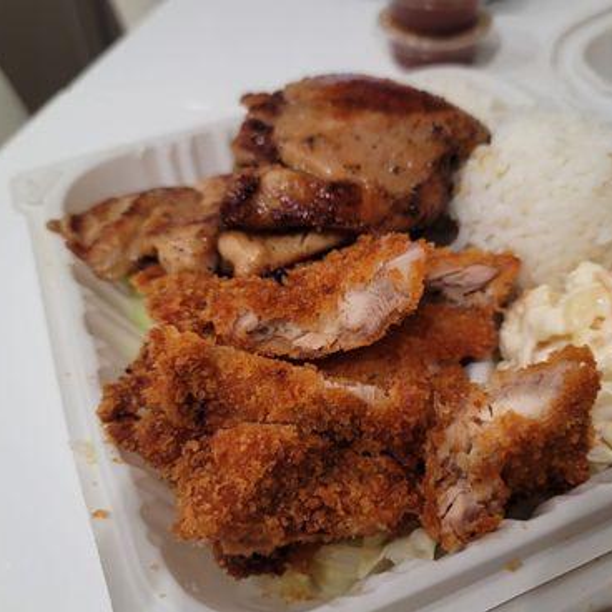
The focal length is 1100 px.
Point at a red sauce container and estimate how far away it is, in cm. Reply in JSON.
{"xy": [433, 44], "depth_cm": 53.4}
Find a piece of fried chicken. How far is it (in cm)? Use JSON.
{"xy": [251, 396], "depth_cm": 33.9}
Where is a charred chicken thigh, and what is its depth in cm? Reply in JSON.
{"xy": [348, 155], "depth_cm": 40.6}
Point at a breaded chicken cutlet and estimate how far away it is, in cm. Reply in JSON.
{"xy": [300, 301], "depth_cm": 37.1}
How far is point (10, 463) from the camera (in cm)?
37.8
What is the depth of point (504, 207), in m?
0.419
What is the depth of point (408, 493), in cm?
33.7
